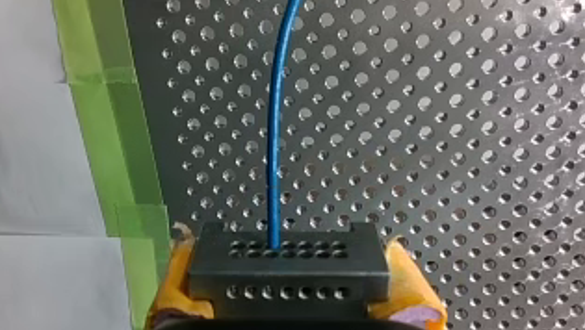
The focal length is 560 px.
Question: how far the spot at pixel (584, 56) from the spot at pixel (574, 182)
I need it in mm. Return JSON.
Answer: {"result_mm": 83}

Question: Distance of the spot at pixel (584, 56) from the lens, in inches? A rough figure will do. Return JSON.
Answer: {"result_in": 14}

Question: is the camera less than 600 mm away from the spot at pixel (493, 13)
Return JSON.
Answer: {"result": true}

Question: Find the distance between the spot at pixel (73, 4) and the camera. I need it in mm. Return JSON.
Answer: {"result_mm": 380}

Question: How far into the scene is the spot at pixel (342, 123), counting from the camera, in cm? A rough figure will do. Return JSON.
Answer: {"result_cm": 38}

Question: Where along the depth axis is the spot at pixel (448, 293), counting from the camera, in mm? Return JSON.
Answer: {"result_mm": 413}

